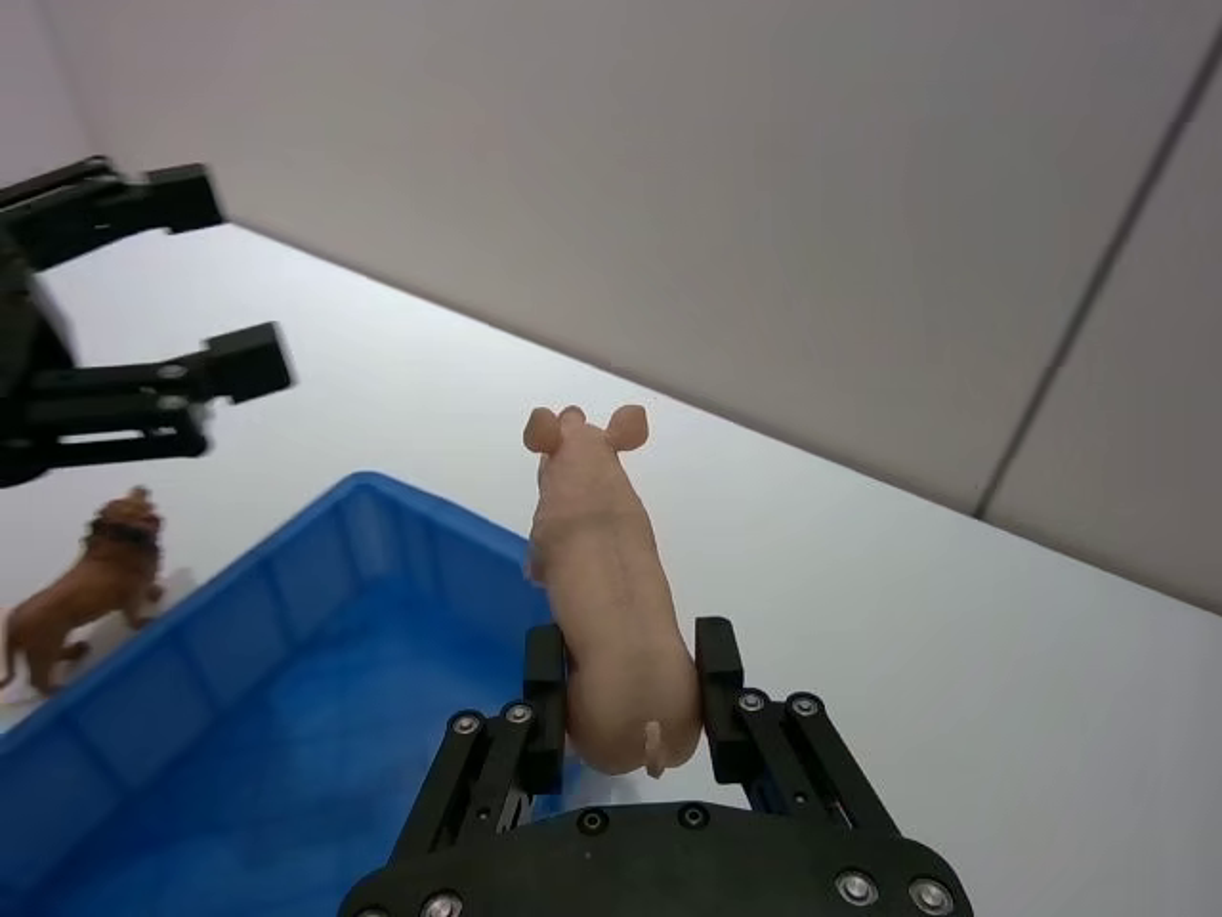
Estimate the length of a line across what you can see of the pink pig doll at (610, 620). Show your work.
Physical span ≈ 8.9 cm
Edge pixels: (571, 406), (638, 769)
Span in pixels = √((638 − 571)² + (769 − 406)²) = 369 px
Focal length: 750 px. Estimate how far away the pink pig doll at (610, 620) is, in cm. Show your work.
Depth = focal length × physical span / span in pixels = 750 × 8.9 / 369 = 18.1 cm
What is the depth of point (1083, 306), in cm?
40.0
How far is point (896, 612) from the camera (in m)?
0.428
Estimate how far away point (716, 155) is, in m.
0.469
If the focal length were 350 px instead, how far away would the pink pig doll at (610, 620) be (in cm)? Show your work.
Depth = focal length × physical span / span in pixels = 350 × 8.9 / 369 = 8.4 cm
